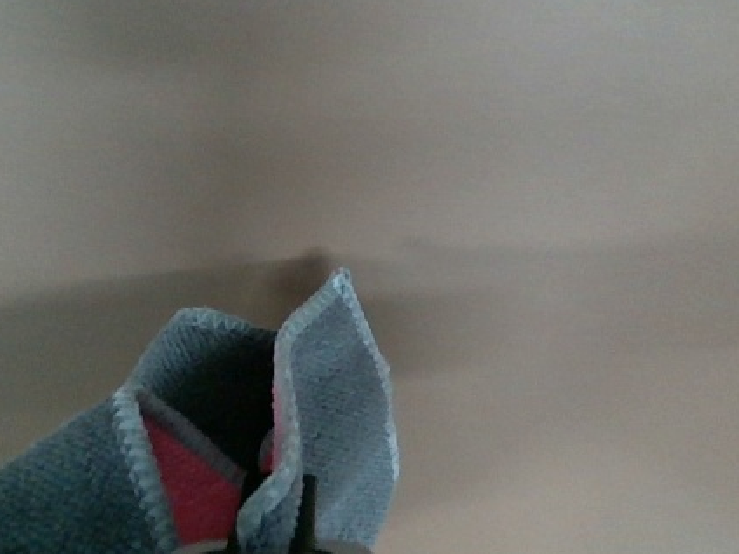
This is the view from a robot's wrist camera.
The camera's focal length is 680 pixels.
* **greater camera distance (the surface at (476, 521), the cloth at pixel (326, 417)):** The surface at (476, 521).
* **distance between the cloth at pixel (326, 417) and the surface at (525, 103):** 96 millimeters.
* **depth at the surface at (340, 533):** 168 millimeters.
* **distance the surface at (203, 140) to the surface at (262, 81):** 23 millimeters.
